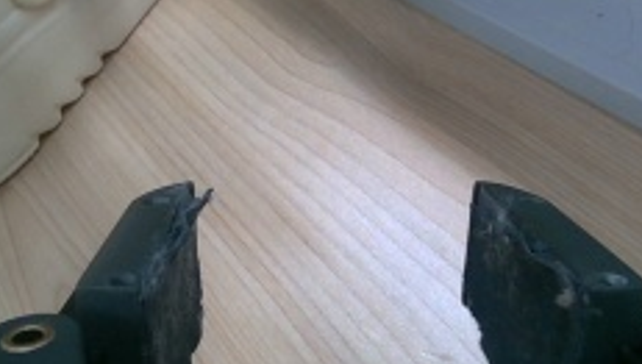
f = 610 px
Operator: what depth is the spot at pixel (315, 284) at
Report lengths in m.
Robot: 0.189 m
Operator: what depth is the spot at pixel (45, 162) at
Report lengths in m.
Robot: 0.241 m
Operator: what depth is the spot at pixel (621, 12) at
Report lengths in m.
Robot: 0.214 m
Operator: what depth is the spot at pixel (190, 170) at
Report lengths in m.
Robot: 0.224 m
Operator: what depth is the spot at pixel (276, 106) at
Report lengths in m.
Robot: 0.233 m
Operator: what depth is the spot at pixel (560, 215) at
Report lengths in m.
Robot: 0.091 m
